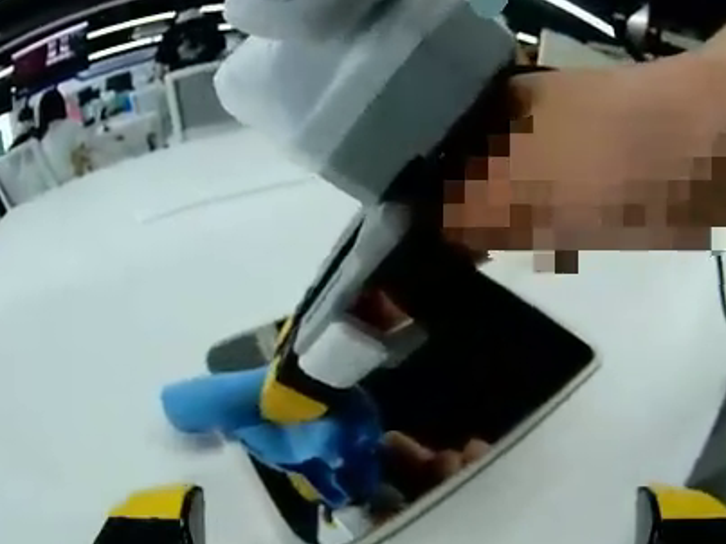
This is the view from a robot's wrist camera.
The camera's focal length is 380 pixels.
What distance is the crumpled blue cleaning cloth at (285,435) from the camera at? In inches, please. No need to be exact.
7
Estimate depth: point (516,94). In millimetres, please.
94
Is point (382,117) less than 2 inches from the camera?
no
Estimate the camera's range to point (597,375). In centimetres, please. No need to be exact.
22
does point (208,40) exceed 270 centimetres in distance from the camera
no
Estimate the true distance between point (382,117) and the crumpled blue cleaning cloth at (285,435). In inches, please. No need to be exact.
6
